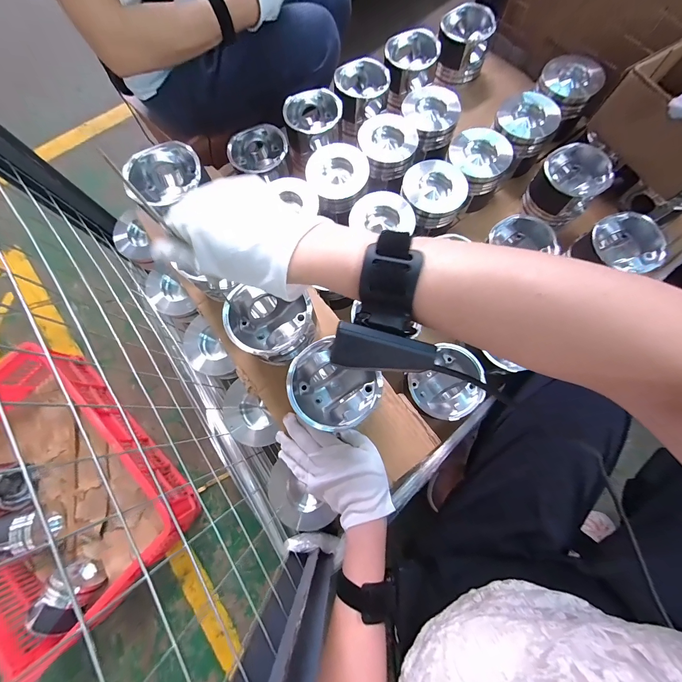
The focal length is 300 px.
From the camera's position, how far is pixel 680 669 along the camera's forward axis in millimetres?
178

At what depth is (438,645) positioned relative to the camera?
23.4cm

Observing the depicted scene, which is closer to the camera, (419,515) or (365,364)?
(365,364)

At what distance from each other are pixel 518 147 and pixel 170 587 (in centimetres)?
126.2

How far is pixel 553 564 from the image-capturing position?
0.383m

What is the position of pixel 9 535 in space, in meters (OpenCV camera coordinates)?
(-0.762, 0.448, 0.696)

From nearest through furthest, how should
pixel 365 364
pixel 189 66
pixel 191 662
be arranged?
pixel 365 364 < pixel 189 66 < pixel 191 662

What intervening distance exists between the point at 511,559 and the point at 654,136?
672 millimetres

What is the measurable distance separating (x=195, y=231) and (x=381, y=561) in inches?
15.84

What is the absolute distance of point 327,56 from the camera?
2.100 feet

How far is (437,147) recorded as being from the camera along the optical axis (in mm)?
641

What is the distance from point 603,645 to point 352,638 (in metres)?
0.228

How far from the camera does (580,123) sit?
0.660 meters

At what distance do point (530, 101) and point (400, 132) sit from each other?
254 millimetres

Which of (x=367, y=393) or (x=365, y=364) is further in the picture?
(x=367, y=393)

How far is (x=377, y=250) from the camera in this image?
0.605 ft

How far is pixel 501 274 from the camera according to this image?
16.6 centimetres

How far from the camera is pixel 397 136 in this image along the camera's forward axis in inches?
22.73

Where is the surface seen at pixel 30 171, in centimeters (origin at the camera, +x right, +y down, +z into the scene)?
(-42.9, -23.5, 41.8)

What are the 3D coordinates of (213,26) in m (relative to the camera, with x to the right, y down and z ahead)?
(-0.209, -0.516, 0.497)

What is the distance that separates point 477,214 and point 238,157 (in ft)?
1.662

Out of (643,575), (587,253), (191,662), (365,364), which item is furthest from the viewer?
(191,662)

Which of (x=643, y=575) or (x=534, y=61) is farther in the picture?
(x=534, y=61)
